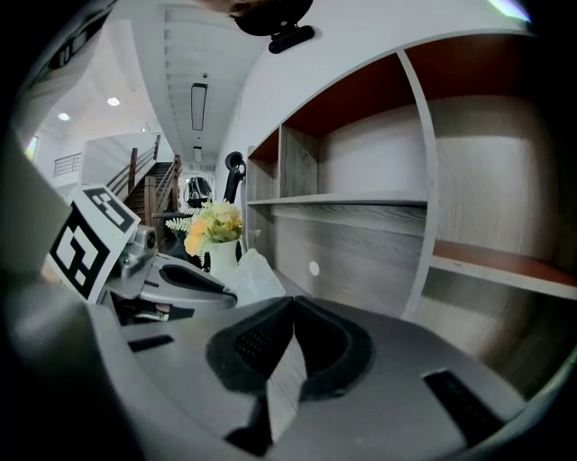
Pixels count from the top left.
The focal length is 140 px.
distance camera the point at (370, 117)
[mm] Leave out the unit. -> 234
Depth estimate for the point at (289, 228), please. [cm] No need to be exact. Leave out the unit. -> 54
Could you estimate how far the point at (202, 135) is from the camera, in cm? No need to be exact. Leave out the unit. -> 249
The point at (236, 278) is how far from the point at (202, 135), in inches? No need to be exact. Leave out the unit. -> 151
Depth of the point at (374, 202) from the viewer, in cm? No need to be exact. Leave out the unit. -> 17
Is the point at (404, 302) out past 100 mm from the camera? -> Yes
